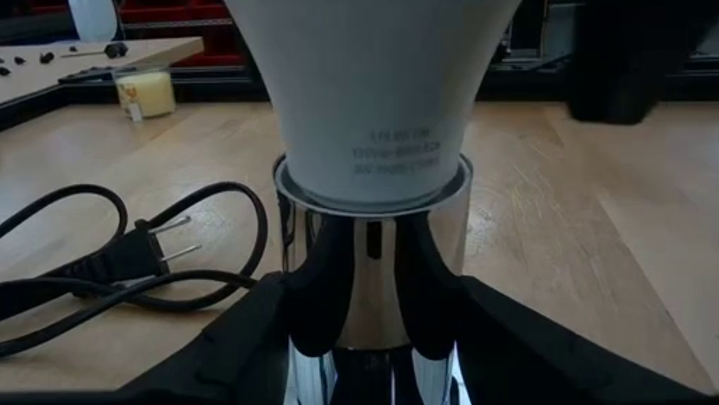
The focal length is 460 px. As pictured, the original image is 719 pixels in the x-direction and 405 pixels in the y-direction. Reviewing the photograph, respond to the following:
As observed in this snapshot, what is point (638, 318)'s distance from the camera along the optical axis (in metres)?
0.165

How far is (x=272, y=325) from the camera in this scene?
7.8 centimetres

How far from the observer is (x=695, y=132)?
330 mm

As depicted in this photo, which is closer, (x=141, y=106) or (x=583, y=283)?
(x=583, y=283)

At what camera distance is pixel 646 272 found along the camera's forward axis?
0.189 meters

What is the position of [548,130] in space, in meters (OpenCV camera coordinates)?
(0.138, -0.053, 0.345)

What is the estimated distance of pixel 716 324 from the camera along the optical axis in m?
0.161

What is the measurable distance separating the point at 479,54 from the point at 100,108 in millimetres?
481

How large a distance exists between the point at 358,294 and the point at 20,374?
13.9 cm

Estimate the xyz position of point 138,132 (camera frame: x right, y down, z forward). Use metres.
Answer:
(-0.187, -0.059, 0.376)

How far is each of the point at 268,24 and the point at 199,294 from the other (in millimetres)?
146

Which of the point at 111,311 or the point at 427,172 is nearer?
the point at 427,172

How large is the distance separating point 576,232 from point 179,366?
7.86 inches

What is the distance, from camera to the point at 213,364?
0.062 meters

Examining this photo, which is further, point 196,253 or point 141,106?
point 141,106

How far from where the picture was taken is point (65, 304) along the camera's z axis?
0.585 feet

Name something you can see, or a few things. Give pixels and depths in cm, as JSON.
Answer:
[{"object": "shiny silver socket", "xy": [370, 291], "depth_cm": 8.6}]

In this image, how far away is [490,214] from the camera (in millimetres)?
235
